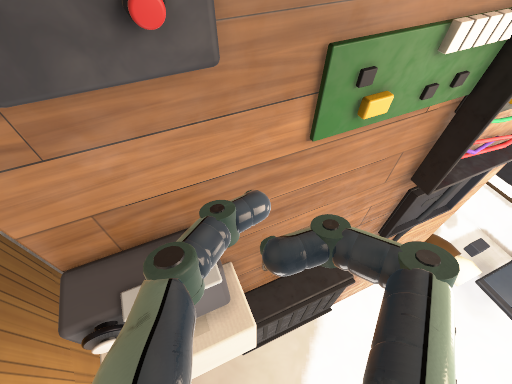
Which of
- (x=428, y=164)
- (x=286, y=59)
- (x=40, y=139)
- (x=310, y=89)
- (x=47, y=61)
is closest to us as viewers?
(x=47, y=61)

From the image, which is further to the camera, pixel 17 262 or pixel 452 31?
pixel 17 262

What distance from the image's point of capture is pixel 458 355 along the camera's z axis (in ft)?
8.776

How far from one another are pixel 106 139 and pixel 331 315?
314.0cm

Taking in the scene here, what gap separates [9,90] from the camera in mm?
227

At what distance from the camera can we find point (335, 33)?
0.377 meters

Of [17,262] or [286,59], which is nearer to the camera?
[286,59]

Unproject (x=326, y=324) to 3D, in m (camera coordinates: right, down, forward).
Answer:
(0.781, 1.468, 2.861)

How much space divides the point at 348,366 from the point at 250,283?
7.698 feet

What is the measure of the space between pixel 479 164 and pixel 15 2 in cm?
119.9

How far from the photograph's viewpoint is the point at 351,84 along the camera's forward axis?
1.455ft

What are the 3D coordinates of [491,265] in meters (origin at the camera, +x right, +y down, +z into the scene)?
(2.999, 0.936, 3.287)

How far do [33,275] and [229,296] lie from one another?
4.535ft

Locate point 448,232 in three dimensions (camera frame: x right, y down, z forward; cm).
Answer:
(267.7, 56.3, 359.0)

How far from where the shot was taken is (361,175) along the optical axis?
73.0 cm

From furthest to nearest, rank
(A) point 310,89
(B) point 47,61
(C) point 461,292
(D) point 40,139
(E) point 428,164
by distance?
(C) point 461,292 → (E) point 428,164 → (A) point 310,89 → (D) point 40,139 → (B) point 47,61

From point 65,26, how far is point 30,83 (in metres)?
0.062

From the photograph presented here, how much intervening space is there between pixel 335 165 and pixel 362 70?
0.829 feet

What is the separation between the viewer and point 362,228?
107.5 centimetres

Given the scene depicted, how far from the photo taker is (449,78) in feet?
1.785

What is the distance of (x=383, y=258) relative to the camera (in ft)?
0.194

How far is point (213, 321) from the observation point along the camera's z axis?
2.216 ft
